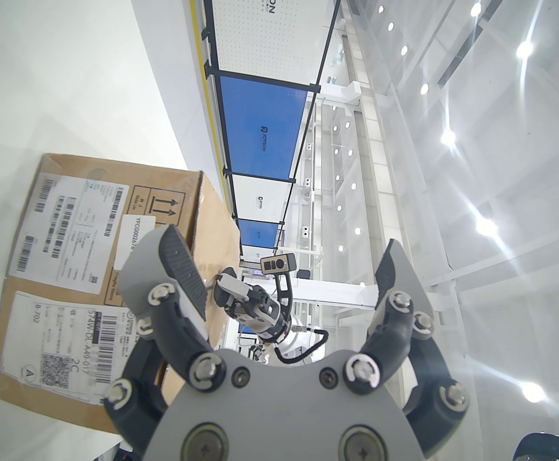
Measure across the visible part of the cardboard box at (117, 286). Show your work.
Real size ≈ 22.8 cm
Edges: (83, 425), (147, 166)
Apparent size = √((147 - 83)² + (425 - 166)²) = 267 px
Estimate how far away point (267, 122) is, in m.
2.427
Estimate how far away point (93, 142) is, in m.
0.249
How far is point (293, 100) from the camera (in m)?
2.175
